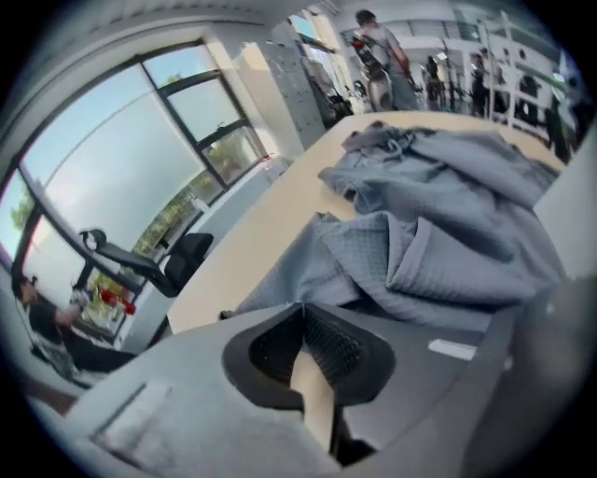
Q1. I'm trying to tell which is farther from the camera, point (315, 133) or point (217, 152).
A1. point (315, 133)

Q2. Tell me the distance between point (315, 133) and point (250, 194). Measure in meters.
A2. 1.33 m

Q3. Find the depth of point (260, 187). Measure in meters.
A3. 1.82 m

